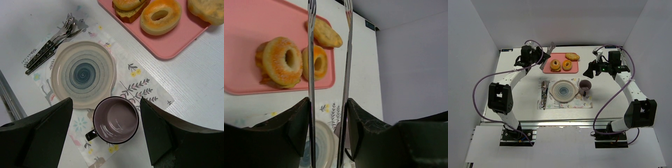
Measured left/right from the fingertips, the purple mug located at (x=116, y=120) sits 17 millimetres right.
Ignoring sideways offset, the purple mug located at (x=116, y=120) is ahead of the fingertips along the gripper's pointing direction by 64 millimetres.
Only counting the approach direction, the patterned placemat located at (x=140, y=89) is forward of the fingertip plane by 127 millimetres.
The left/right gap between the gripper fingers and the ringed plate located at (x=63, y=75) measures 135 millimetres left.
Along where the gripper points, the separation between its tips and the ringed plate located at (x=63, y=75) is 189 millimetres.
With respect to the fingers, the patterned placemat located at (x=140, y=89) is located on the right.
